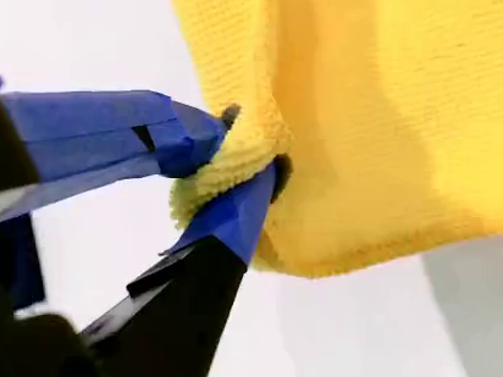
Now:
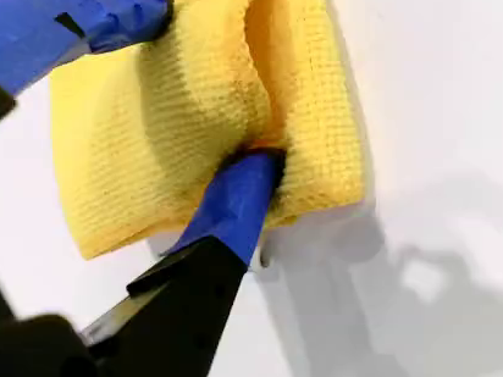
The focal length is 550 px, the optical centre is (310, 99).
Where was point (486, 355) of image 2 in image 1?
out of view
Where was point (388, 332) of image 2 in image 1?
out of view
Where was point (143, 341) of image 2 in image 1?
on the gripper
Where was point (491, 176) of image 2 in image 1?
out of view
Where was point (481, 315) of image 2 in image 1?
out of view
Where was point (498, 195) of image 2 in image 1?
out of view
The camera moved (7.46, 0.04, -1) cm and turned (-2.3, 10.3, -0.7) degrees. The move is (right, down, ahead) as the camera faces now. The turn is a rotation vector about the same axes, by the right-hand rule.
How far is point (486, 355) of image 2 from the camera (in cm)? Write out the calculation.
In image 1: out of view, so can't triangulate
Depth: about 12.9 cm
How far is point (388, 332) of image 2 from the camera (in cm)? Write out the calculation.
In image 1: out of view, so can't triangulate
Depth: about 14.5 cm
